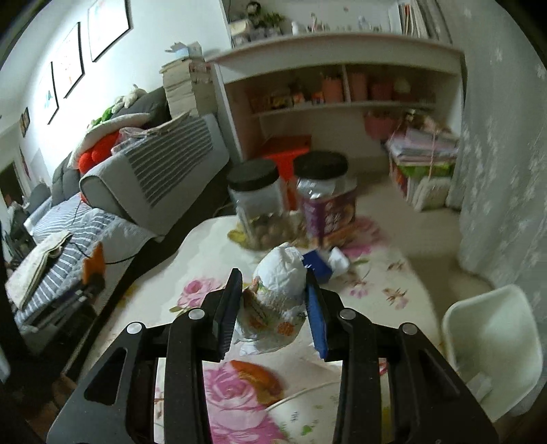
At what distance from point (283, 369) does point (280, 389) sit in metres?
0.029

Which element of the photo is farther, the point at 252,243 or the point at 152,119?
the point at 152,119

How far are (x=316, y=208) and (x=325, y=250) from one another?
8.7cm

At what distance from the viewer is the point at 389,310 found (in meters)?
0.253

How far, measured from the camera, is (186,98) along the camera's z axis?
813mm

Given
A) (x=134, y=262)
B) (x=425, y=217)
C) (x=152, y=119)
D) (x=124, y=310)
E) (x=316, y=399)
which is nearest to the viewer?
(x=316, y=399)

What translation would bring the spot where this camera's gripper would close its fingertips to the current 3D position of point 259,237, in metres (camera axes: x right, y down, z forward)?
(-0.030, -0.007, 0.285)

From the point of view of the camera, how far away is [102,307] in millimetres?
320

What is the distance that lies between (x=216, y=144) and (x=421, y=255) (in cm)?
102.6

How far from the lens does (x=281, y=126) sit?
1.084 m

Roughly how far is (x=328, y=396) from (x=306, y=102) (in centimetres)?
103.0

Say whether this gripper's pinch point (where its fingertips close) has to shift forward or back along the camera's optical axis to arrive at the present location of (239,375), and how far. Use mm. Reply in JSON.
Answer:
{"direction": "forward", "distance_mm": 96}

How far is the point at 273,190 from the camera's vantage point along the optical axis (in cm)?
35.3

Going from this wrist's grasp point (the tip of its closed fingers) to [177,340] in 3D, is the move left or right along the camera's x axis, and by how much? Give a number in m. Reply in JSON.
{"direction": "left", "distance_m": 0.034}

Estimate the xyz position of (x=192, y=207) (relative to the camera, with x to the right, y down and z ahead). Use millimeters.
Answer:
(-338, -63, 828)

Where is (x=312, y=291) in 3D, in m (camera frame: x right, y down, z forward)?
(0.018, 0.032, 0.095)

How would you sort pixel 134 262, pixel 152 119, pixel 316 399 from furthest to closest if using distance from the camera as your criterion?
1. pixel 152 119
2. pixel 134 262
3. pixel 316 399

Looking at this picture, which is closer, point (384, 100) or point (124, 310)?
point (124, 310)

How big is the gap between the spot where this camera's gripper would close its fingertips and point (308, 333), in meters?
0.183

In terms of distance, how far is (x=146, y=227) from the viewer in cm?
57.0

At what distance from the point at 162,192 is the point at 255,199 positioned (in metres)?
0.476

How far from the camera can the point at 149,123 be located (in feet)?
2.704

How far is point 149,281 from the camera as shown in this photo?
1.342 ft

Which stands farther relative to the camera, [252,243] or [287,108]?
[287,108]

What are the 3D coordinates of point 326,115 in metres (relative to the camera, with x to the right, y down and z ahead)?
(0.284, -0.583, 1.010)

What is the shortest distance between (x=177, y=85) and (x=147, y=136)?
0.390 metres

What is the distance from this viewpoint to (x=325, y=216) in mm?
329
